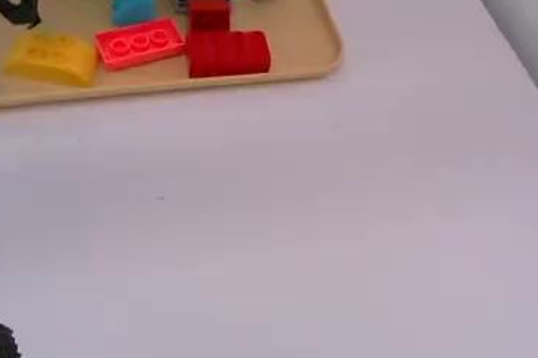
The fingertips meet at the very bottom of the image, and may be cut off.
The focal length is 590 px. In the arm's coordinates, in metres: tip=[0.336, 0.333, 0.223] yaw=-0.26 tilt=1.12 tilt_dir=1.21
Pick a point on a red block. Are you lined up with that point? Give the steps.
Red block: pixel (228, 55)
Where the gripper would land, going straight down: below the image
Gap right in the image ≈ -0.012 m
Gap up in the image ≈ 0.300 m
Image right, in the arm's axes = (cos(yaw), sin(yaw)) = (cos(-0.26), sin(-0.26)) = (0.966, -0.257)
Image up, in the arm's axes = (-sin(yaw), cos(yaw)) = (0.257, 0.966)
Move = gap right * image right + gap up * image up = -0.012 * (0.966, -0.257) + 0.300 * (0.257, 0.966) = (0.066, 0.293) m
Goal = tip + move = (0.336, 0.333) + (0.066, 0.293) = (0.402, 0.626) m
Length of the move = sqrt(0.066^2 + 0.293^2) = 0.300 m
Lined up (within 0.02 m)? 0.300 >= 0.02, so no
